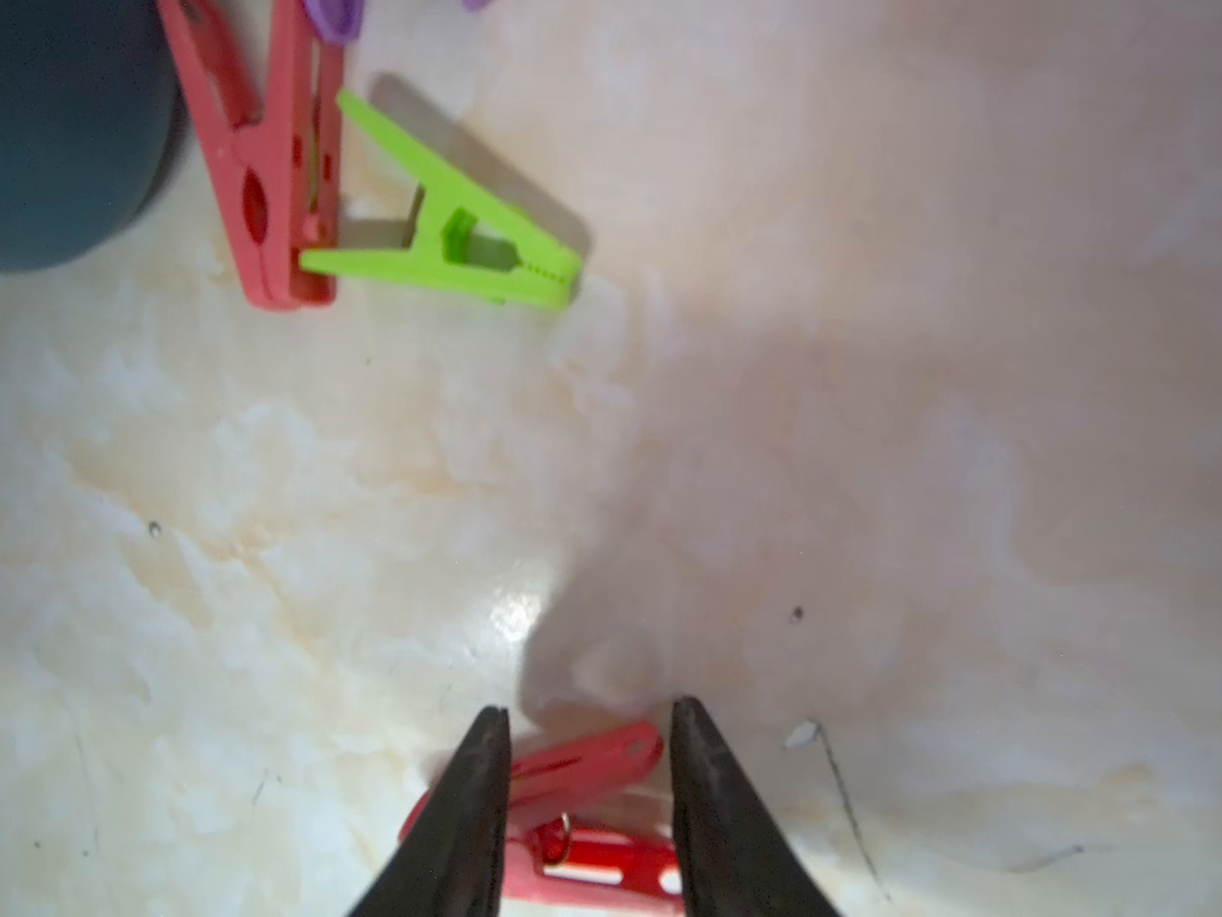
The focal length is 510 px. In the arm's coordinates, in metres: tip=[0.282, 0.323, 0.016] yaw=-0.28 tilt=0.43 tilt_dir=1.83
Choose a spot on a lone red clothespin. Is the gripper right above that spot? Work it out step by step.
Lone red clothespin: at (589, 763)
Spot straight below the gripper: (602, 729)
Error right in the picture ≈ -0.002 m
Error up in the picture ≈ -0.005 m
Picture right, in the arm's axes = (cos(yaw), sin(yaw)) = (cos(-0.28), sin(-0.28)) = (0.961, -0.276)
Picture up, in the arm's axes = (-sin(yaw), cos(yaw)) = (0.276, 0.961)
Move = error right · picture right + error up · picture up = -0.002 · (0.961, -0.276) + (-0.005) · (0.276, 0.961) = (-0.003, -0.004) m
New position = tip + move = (0.282, 0.323) + (-0.003, -0.004) = (0.279, 0.319) m
Distance to move = √((-0.003)² + (-0.004)²) = 0.005 m
Lined up (within 0.02 m)? 0.005 < 0.02, so yes
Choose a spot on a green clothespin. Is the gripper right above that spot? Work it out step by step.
Green clothespin: at (447, 238)
Spot straight below the gripper: (602, 729)
Error right in the picture ≈ -0.027 m
Error up in the picture ≈ 0.085 m
Picture right, in the arm's axes = (cos(yaw), sin(yaw)) = (cos(-0.28), sin(-0.28)) = (0.961, -0.276)
Picture up, in the arm's axes = (-sin(yaw), cos(yaw)) = (0.276, 0.961)
Move = error right · picture right + error up · picture up = -0.027 · (0.961, -0.276) + 0.085 · (0.276, 0.961) = (-0.002, 0.089) m
New position = tip + move = (0.282, 0.323) + (-0.002, 0.089) = (0.280, 0.412) m
Distance to move = √((-0.002)² + 0.089²) = 0.089 m
Lined up (within 0.02 m)? 0.089 ≥ 0.02, so no
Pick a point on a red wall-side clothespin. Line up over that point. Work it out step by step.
Red wall-side clothespin: at (270, 175)
Spot straight below the gripper: (602, 729)
Error right in the picture ≈ -0.056 m
Error up in the picture ≈ 0.095 m
Picture right, in the arm's axes = (cos(yaw), sin(yaw)) = (cos(-0.28), sin(-0.28)) = (0.961, -0.276)
Picture up, in the arm's axes = (-sin(yaw), cos(yaw)) = (0.276, 0.961)
Move = error right · picture right + error up · picture up = -0.056 · (0.961, -0.276) + 0.095 · (0.276, 0.961) = (-0.028, 0.107) m
New position = tip + move = (0.282, 0.323) + (-0.028, 0.107) = (0.254, 0.430) m
Distance to move = √((-0.028)² + 0.107²) = 0.111 m
Lined up already (within 0.02 m)? 0.111 ≥ 0.02, so no
